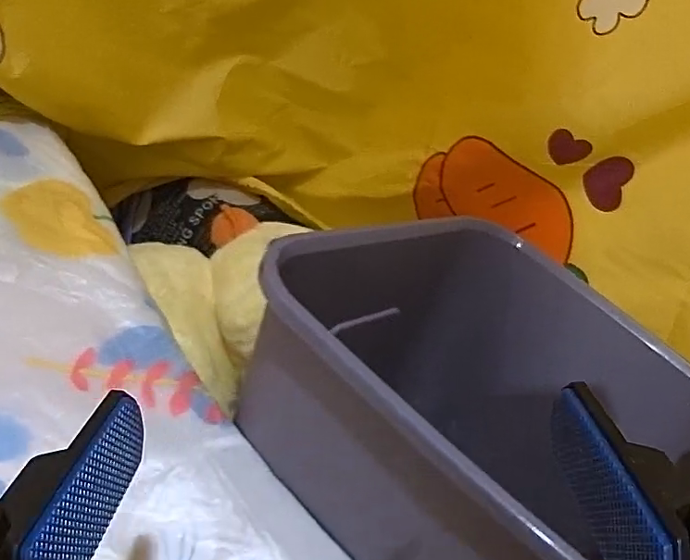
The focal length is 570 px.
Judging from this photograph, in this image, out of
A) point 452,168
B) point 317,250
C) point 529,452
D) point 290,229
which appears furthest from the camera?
point 452,168

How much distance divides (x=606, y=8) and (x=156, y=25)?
36.2 cm

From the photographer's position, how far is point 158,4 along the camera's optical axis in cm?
39.6

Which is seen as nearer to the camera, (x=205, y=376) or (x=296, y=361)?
(x=296, y=361)

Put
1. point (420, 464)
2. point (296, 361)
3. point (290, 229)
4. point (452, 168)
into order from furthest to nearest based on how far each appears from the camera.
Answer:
point (452, 168) > point (290, 229) > point (296, 361) > point (420, 464)

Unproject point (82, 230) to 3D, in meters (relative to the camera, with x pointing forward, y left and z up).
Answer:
(0.303, 0.153, 0.027)

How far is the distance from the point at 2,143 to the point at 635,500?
15.32 inches

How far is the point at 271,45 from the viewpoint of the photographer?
0.486 meters

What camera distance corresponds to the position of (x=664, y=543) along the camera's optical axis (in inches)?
2.59

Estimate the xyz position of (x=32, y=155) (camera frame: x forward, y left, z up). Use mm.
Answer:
(328, 208, 81)

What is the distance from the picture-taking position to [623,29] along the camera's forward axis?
0.363 meters

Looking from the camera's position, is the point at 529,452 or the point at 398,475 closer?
the point at 398,475

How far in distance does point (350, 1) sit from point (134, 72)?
212 millimetres

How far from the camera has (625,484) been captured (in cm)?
8.0

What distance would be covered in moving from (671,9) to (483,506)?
38.2 cm

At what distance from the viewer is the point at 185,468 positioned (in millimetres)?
223

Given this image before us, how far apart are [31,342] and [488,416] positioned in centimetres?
31.1

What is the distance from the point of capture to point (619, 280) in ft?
1.454

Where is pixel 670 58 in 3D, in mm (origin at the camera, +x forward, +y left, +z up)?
(348, -244, 162)

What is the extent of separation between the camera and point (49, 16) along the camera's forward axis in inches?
12.76

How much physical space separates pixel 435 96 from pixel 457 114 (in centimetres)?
3.2

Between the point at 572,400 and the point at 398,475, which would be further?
the point at 398,475

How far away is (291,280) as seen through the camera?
0.833ft
